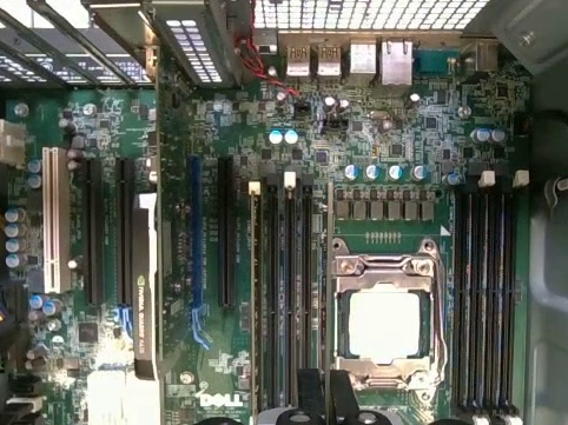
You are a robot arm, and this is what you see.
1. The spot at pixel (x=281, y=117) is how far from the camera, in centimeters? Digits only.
28.7
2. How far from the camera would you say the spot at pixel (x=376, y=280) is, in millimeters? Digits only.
278
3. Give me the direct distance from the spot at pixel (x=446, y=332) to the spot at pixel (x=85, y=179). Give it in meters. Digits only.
0.238
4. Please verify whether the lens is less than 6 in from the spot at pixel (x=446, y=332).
Nope
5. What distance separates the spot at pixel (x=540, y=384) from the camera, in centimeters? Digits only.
26.9
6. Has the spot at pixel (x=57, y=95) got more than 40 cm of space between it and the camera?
Nope
